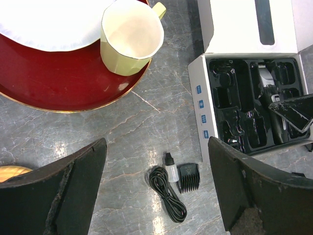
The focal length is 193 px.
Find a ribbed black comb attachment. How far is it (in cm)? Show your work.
Position in the image: (188, 177)
Opposite edges: (186, 163), (189, 191)
Size in the image = √((189 - 186)² + (191 - 163)²) = 28 px
Actual size ≈ 5.5 cm
Depth = focal length · actual size / size in the image = 193 · 5.5 / 28 = 37.9 cm
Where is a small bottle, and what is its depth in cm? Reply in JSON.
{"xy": [170, 168], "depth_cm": 35.5}
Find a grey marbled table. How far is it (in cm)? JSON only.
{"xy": [128, 127], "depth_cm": 35.3}
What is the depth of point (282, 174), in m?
0.079
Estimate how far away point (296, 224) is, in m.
0.058
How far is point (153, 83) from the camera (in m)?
0.378
